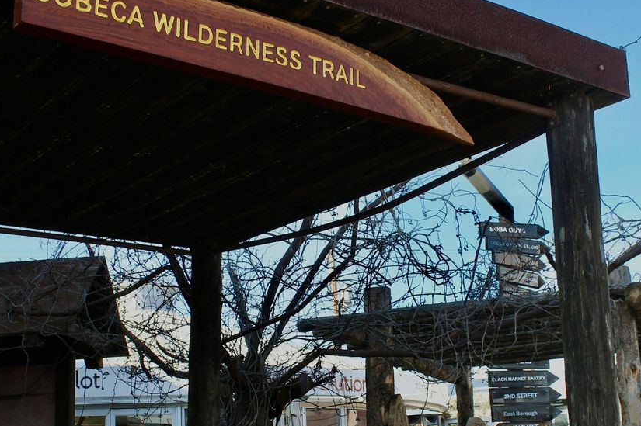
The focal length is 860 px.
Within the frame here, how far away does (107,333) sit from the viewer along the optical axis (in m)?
6.56

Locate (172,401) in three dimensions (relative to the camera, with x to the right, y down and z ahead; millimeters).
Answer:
(-2188, 2784, 12647)

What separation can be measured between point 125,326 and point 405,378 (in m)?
10.6

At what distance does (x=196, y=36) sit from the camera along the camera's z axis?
2.69m

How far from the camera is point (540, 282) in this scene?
27.1 ft

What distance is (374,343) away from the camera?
26.8ft

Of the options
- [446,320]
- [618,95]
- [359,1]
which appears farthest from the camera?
[446,320]

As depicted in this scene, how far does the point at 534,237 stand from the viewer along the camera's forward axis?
7.93m

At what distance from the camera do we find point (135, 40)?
2.56 m

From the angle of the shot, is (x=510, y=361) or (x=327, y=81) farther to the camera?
(x=510, y=361)

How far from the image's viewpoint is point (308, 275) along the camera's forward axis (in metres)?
6.81

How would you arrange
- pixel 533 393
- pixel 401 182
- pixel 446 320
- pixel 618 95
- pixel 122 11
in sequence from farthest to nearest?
pixel 533 393 > pixel 446 320 > pixel 401 182 > pixel 618 95 > pixel 122 11

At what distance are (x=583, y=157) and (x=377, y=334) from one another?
11.3 ft

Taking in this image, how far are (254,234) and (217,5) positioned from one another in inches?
108

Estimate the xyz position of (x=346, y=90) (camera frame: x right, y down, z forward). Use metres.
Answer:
(0.09, -0.43, 3.01)

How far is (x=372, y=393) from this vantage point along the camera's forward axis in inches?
382

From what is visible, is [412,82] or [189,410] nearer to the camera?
[412,82]

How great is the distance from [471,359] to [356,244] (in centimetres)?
145

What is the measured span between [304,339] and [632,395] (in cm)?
465

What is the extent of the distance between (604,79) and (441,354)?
4296 millimetres

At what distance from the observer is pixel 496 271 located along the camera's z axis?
7455mm

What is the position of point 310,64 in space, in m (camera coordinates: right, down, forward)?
(-0.03, -0.51, 2.95)

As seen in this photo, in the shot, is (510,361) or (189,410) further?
(510,361)
